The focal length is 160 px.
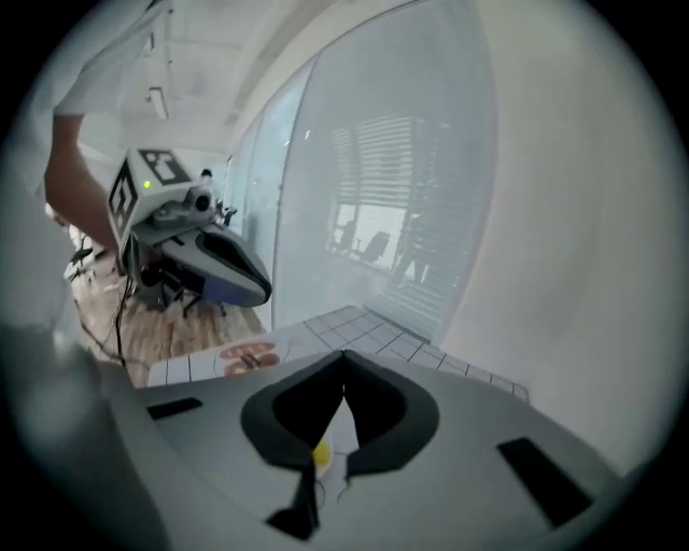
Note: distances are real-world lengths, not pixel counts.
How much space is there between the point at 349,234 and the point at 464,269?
400 millimetres

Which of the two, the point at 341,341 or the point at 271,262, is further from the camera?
the point at 271,262

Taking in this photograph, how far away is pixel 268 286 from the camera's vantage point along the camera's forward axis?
0.15m

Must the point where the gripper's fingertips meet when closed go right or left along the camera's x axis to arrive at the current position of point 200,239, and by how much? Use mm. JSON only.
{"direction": "left", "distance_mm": 131}

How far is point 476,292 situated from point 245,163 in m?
2.45

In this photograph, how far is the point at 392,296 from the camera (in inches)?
19.78

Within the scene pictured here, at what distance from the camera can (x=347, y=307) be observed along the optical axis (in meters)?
0.56

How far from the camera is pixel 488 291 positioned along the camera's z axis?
11.68 inches

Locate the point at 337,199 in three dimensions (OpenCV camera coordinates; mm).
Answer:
(-24, -294, 624)

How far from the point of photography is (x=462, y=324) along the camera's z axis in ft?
1.12

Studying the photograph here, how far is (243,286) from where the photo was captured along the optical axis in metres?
0.12

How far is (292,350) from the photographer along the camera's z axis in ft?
1.09

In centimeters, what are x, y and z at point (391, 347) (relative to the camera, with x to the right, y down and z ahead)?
(12.2, 19.1, 38.3)

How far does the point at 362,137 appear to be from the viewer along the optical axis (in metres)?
0.50

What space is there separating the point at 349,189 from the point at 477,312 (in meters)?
0.57

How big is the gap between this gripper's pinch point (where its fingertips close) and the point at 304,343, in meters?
0.29

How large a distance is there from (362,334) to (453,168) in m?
0.50

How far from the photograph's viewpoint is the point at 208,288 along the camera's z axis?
0.11m

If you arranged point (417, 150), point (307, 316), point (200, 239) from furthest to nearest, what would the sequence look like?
point (307, 316) → point (417, 150) → point (200, 239)

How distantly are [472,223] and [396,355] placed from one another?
367mm

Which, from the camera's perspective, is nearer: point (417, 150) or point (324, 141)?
point (417, 150)

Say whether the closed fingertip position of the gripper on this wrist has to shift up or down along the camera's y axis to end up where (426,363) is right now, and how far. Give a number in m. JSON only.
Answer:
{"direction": "down", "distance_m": 0.162}

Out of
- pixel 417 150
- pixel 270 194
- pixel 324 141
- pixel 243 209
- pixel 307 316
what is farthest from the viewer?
pixel 243 209

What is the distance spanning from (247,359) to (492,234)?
592mm

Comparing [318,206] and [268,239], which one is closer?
[318,206]

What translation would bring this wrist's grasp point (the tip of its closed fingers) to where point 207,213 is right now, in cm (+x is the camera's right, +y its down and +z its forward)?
(-13.6, -11.5, 2.9)

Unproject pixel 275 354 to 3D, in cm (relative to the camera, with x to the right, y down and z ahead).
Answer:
(-14.6, 17.6, 31.1)
